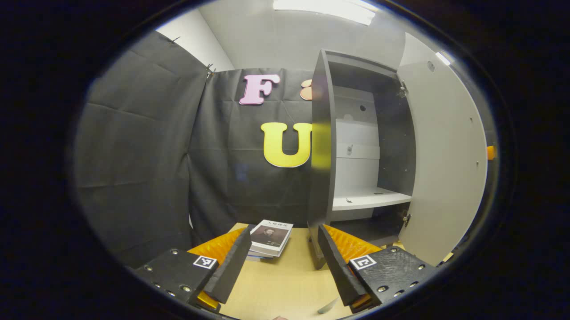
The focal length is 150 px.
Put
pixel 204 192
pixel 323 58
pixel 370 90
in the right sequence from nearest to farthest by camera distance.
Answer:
pixel 323 58, pixel 370 90, pixel 204 192

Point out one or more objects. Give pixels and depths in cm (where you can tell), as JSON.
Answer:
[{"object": "table", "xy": [285, 289]}, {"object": "white shelf", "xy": [369, 198], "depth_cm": 47.3}]

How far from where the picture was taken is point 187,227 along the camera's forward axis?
0.73 m

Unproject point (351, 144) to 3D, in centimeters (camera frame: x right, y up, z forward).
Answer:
(36.4, 10.6, 68.8)

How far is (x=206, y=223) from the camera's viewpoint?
0.89m

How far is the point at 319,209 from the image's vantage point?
19.32 inches

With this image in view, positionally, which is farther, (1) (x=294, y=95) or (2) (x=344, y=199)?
(1) (x=294, y=95)

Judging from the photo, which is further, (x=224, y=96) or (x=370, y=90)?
(x=224, y=96)

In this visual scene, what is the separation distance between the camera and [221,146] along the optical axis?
0.93 metres

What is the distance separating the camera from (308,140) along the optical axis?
36.82 inches

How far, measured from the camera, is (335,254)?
86mm

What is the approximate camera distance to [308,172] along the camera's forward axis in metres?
0.92

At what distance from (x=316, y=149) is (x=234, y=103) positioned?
78.4 cm

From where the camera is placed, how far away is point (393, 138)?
562mm

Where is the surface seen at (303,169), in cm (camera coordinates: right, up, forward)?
(13.4, -5.5, 92.4)

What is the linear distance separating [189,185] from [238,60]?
2.79 metres

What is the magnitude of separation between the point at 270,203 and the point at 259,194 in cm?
10.3

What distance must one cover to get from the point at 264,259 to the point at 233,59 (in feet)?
10.97
